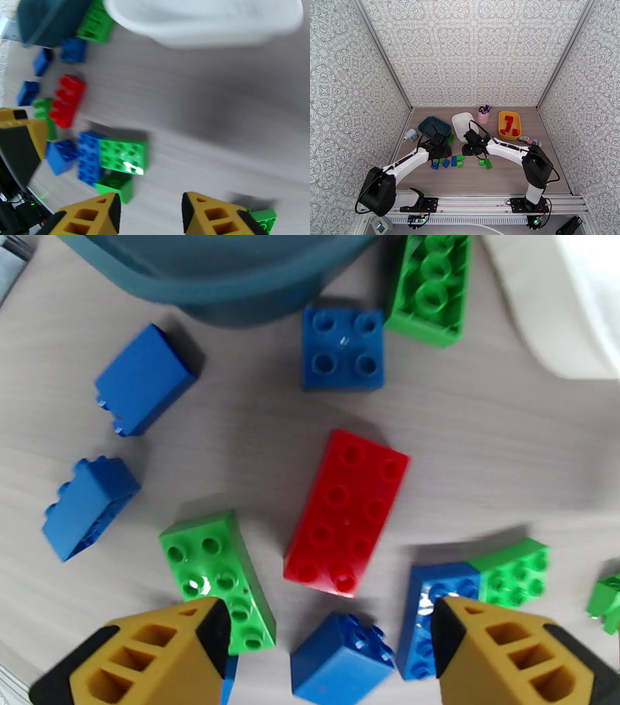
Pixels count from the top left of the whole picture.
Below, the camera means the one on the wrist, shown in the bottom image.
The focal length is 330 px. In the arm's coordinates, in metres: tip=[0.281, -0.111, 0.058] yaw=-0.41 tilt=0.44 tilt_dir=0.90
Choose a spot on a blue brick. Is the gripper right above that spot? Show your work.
Blue brick: pixel (342, 660)
Where the gripper would land: (314, 583)
Gap right in the picture ~ 0.010 m
Gap up in the picture ~ -0.034 m
Picture right, in the arm's axes = (cos(yaw), sin(yaw)) = (cos(-0.41), sin(-0.41)) = (0.917, -0.399)
Picture up, in the arm's axes = (-sin(yaw), cos(yaw)) = (0.399, 0.917)
Move = gap right * picture right + gap up * picture up = 0.010 * (0.917, -0.399) + (-0.034) * (0.399, 0.917) = (-0.004, -0.035) m
New position = tip + move = (0.281, -0.111) + (-0.004, -0.035) = (0.277, -0.146) m
Distance to move = sqrt((-0.004)**2 + (-0.035)**2) = 0.035 m
Lined up (within 0.02 m)? 0.035 >= 0.02, so no
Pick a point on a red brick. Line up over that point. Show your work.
Red brick: pixel (346, 513)
Where the gripper would land: (314, 583)
Gap right in the picture ~ 0.012 m
Gap up in the picture ~ 0.028 m
Picture right, in the arm's axes = (cos(yaw), sin(yaw)) = (cos(-0.41), sin(-0.41)) = (0.917, -0.399)
Picture up, in the arm's axes = (-sin(yaw), cos(yaw)) = (0.399, 0.917)
Move = gap right * picture right + gap up * picture up = 0.012 * (0.917, -0.399) + 0.028 * (0.399, 0.917) = (0.022, 0.021) m
New position = tip + move = (0.281, -0.111) + (0.022, 0.021) = (0.303, -0.090) m
Distance to move = sqrt(0.022**2 + 0.021**2) = 0.030 m
Lined up before moving (within 0.02 m)? 0.030 >= 0.02, so no
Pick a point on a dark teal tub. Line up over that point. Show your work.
Dark teal tub: pixel (225, 270)
Where the gripper would land: (314, 583)
Gap right in the picture ~ -0.040 m
Gap up in the picture ~ 0.135 m
Picture right, in the arm's axes = (cos(yaw), sin(yaw)) = (cos(-0.41), sin(-0.41)) = (0.917, -0.399)
Picture up, in the arm's axes = (-sin(yaw), cos(yaw)) = (0.399, 0.917)
Move = gap right * picture right + gap up * picture up = -0.040 * (0.917, -0.399) + 0.135 * (0.399, 0.917) = (0.017, 0.140) m
New position = tip + move = (0.281, -0.111) + (0.017, 0.140) = (0.298, 0.029) m
Distance to move = sqrt(0.017**2 + 0.140**2) = 0.141 m
Lined up before moving (within 0.02 m)? 0.141 >= 0.02, so no
